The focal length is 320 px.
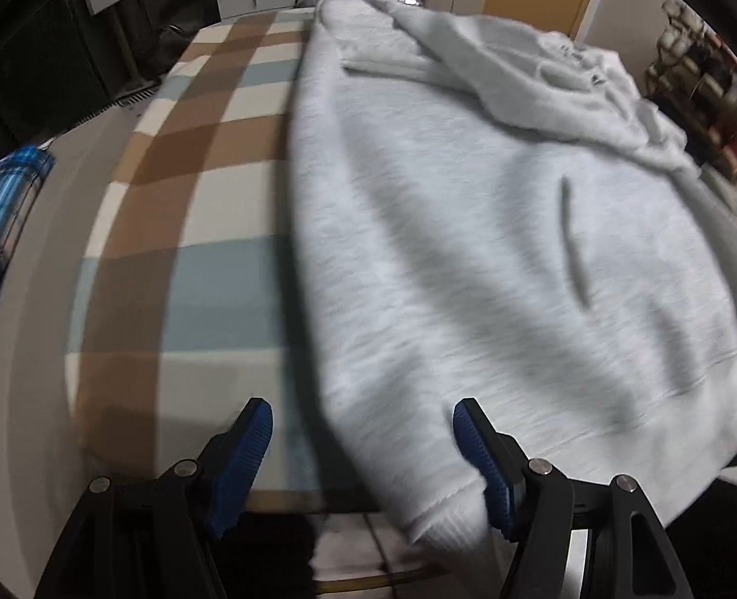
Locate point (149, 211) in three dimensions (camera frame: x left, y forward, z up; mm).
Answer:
(130, 156, 55)

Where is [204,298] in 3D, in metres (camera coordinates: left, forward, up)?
(0.075, 0.135, 0.001)

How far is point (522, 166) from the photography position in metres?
0.172

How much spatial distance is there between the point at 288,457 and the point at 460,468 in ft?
0.225

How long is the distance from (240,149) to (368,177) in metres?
0.088

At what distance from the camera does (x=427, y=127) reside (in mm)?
185

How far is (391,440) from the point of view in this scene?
8.6cm

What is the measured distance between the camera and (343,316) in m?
0.111

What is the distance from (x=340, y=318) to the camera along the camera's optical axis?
4.37 inches

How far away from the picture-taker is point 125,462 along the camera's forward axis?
0.334 ft

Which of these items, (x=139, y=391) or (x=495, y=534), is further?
(x=139, y=391)

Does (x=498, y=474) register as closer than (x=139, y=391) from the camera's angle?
Yes

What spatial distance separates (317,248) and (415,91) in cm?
16.7

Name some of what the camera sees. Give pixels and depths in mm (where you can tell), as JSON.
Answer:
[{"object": "large light grey sweatshirt", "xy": [492, 259]}, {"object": "checked bed cover", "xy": [190, 184], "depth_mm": 164}]

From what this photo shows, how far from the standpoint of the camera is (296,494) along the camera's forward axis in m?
0.105

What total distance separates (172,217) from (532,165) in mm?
215

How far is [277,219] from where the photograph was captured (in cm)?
15.4

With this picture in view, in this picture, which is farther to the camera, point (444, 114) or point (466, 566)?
point (444, 114)
